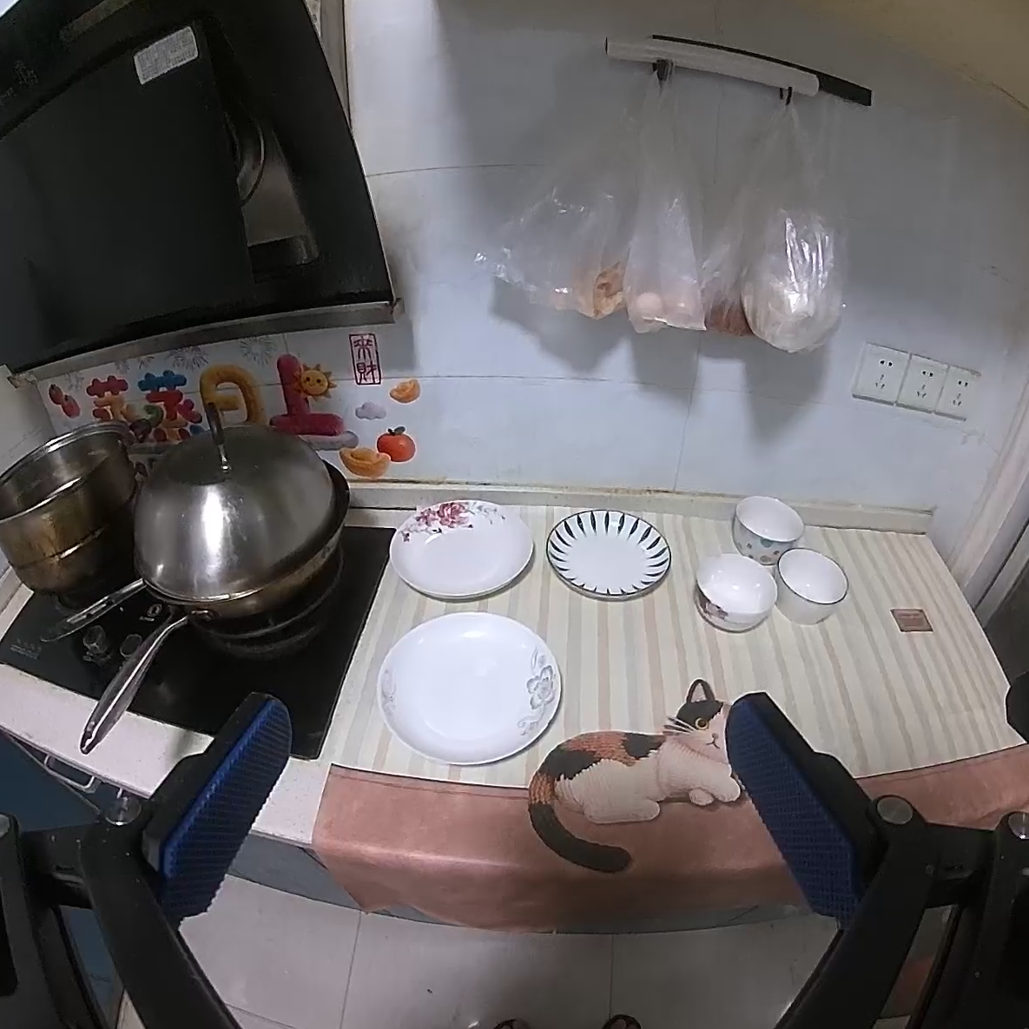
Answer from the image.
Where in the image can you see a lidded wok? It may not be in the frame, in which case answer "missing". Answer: (238, 524)
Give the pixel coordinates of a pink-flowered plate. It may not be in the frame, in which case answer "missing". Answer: (459, 550)
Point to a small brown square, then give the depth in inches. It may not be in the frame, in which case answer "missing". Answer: (911, 620), 25.6 inches
